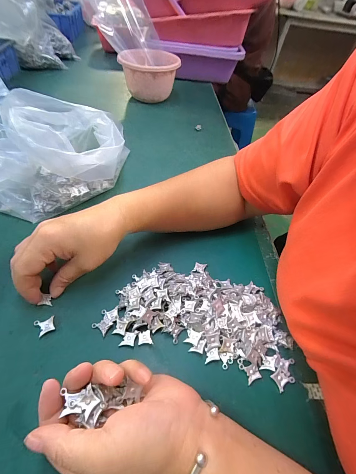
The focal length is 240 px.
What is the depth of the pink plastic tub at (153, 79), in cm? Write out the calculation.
Edge pixels: (117, 61), (181, 61)
Physical size ≈ 16.3 cm
Apparent size = 181 - 117 = 64 px
Distance = focal length · physical size / apparent size = 240 · 16.3 / 64 = 61.1 cm
